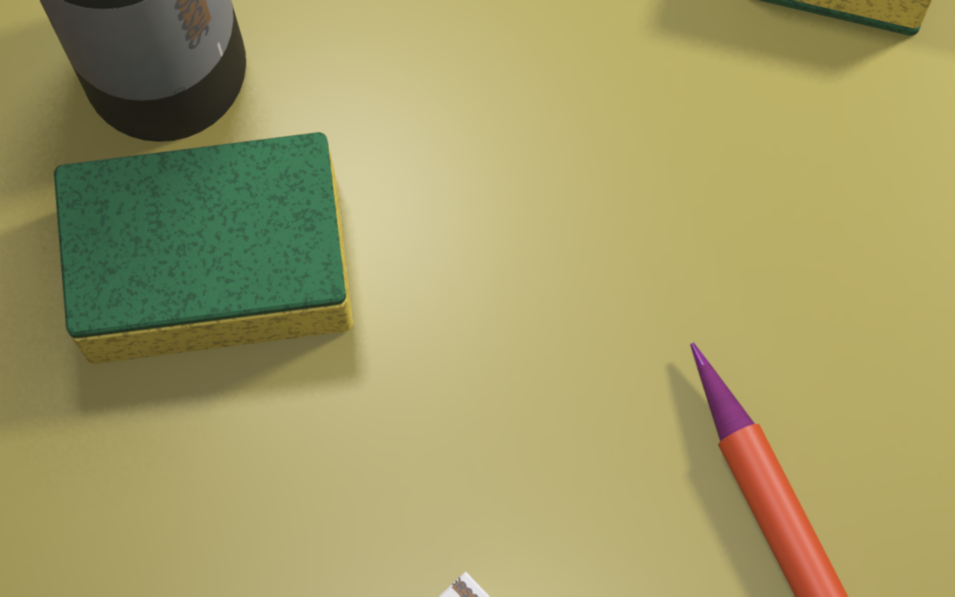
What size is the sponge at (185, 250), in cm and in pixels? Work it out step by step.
Actual span ≈ 9.4 cm
Edge pixels: (61, 266), (341, 230)
Span in the image = sqrt((341 - 61)^2 + (266 - 230)^2) = 282 px
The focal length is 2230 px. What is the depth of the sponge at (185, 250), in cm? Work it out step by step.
Distance = focal length * actual span / span in the image = 2230 * 9.4 / 282 = 74.3 cm
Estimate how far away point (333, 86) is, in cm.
80.5
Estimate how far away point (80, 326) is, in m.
0.739
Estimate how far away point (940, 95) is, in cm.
80.0
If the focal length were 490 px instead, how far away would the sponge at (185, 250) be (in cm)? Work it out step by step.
Distance = focal length * actual span / span in the image = 490 * 9.4 / 282 = 16.3 cm
